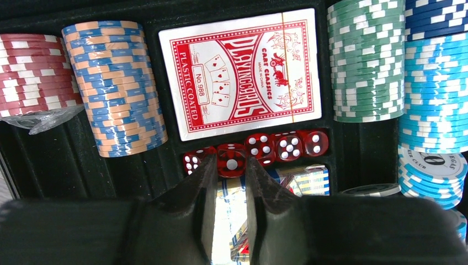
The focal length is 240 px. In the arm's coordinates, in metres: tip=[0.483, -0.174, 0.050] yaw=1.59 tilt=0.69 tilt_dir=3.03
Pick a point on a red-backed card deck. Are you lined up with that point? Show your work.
Red-backed card deck: at (240, 72)
Spot straight below the gripper: (228, 162)
Error right in the picture ≈ 0.007 m
Error up in the picture ≈ 0.055 m
Picture right, in the arm's axes = (cos(yaw), sin(yaw)) = (cos(1.59), sin(1.59)) = (-0.019, 1.000)
Picture up, in the arm's axes = (-sin(yaw), cos(yaw)) = (-1.000, -0.019)
Move = error right × picture right + error up × picture up = 0.007 × (-0.019, 1.000) + 0.055 × (-1.000, -0.019) = (-0.055, 0.006) m
Goal = tip + move = (0.483, -0.174) + (-0.055, 0.006) = (0.428, -0.168) m
Length of the move = √((-0.055)² + 0.006²) = 0.055 m
Lined up (within 0.02 m)? 0.055 ≥ 0.02, so no
